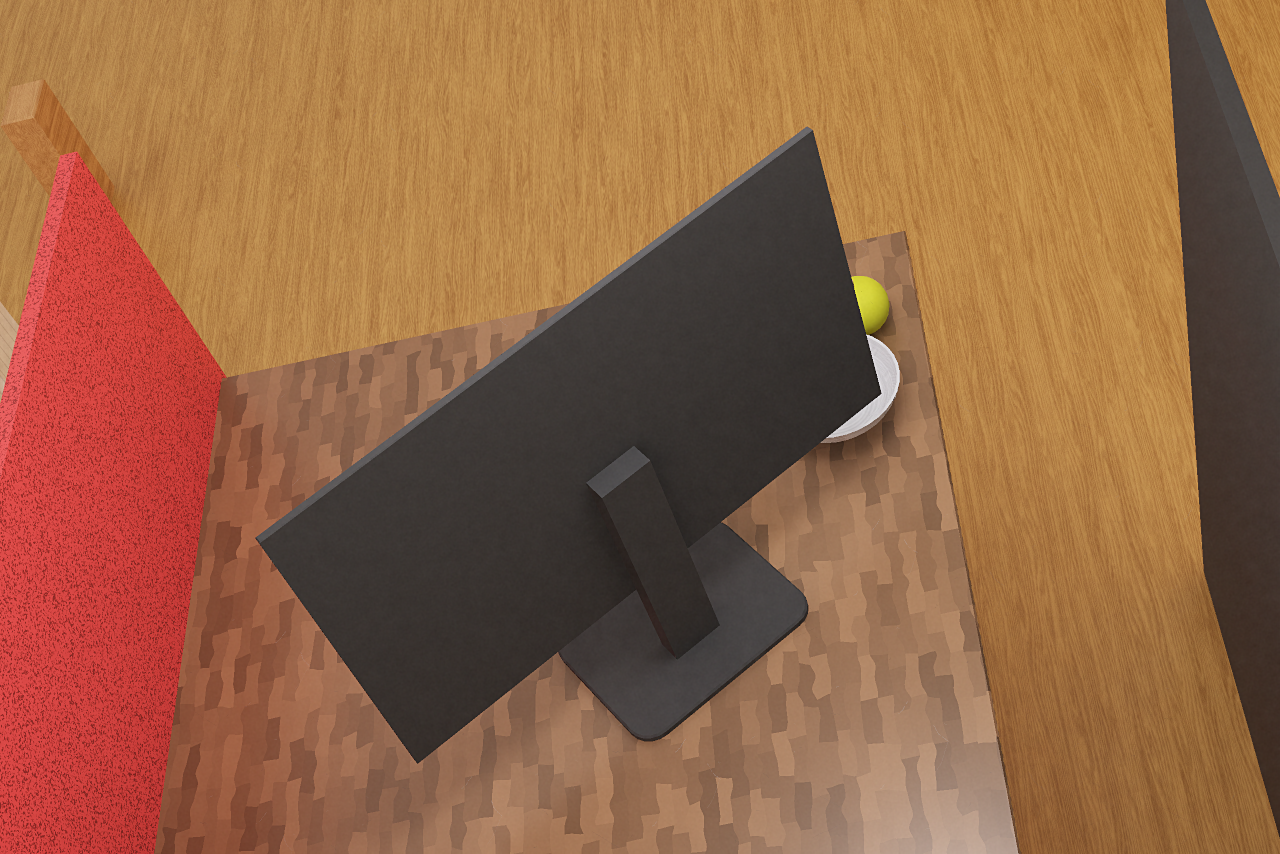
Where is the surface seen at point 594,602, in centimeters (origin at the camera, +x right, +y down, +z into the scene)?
(-4.3, 16.5, 177.1)

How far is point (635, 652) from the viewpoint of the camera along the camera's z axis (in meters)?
1.873

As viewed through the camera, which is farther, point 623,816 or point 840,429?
point 840,429

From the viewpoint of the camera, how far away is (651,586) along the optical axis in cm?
176.5

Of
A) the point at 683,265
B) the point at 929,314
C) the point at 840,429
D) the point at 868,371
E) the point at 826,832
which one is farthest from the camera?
the point at 929,314

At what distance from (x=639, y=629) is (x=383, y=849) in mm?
329

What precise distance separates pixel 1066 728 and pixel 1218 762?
0.677 feet

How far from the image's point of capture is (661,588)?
1.776m

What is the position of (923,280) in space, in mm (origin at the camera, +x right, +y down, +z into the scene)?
(482, -249, 3204)

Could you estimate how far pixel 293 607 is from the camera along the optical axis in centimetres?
204.0

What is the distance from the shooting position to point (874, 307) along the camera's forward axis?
6.646 ft

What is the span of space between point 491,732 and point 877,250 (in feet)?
2.327

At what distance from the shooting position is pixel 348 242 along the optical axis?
3.662 metres

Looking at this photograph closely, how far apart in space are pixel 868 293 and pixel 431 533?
652mm

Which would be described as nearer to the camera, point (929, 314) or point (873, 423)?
point (873, 423)

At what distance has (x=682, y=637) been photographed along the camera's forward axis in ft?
6.035

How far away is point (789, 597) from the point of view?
1865 mm

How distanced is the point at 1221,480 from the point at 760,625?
736 millimetres

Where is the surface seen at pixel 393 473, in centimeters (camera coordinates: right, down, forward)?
(-19.9, 3.8, 152.3)

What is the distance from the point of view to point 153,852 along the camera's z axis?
1.885 metres

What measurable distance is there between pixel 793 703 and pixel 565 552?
278 mm

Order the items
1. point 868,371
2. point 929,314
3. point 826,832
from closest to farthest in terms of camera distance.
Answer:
point 826,832 < point 868,371 < point 929,314
